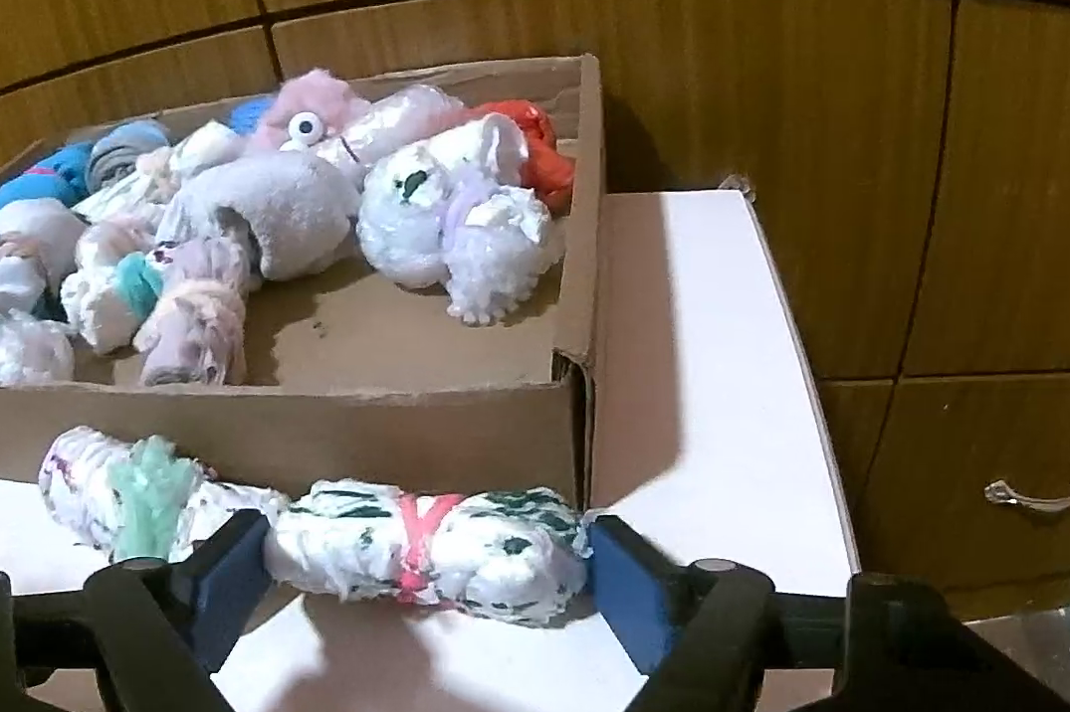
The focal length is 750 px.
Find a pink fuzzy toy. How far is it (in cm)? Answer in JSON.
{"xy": [317, 95], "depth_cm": 30.4}
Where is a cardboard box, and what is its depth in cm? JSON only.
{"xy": [383, 342], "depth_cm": 22.6}
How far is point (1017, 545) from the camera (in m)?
0.413
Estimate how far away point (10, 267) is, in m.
0.243
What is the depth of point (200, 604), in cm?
9.6
